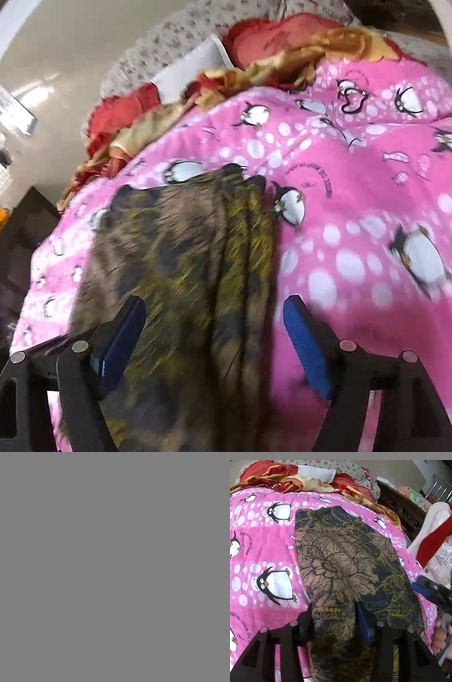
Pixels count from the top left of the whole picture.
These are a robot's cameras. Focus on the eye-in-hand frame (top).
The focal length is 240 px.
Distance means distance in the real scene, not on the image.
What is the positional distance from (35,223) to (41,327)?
1.78m

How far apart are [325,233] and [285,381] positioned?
0.10 meters

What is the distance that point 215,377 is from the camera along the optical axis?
0.12 meters

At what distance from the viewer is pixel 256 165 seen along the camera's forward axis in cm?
23.5

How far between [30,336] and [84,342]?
1.595 ft

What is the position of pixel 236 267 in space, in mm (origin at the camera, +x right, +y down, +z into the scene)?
(7, 27, 151)

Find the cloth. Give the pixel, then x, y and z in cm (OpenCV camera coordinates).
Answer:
(184,272), at (-2.9, 3.2, 15.9)

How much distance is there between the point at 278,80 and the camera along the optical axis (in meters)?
0.38

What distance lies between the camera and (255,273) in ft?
0.49

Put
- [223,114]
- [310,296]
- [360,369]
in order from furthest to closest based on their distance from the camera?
[223,114], [310,296], [360,369]

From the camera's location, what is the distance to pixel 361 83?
0.27 meters

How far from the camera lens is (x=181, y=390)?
0.11 meters

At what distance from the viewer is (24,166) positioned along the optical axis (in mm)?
1313

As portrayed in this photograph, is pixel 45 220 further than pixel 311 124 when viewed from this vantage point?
Yes

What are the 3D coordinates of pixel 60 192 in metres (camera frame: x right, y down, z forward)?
(-1.324, -0.287, 1.533)

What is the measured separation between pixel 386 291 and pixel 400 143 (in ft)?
0.41

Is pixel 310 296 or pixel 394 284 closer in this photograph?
pixel 394 284

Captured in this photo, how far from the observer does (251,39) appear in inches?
24.49
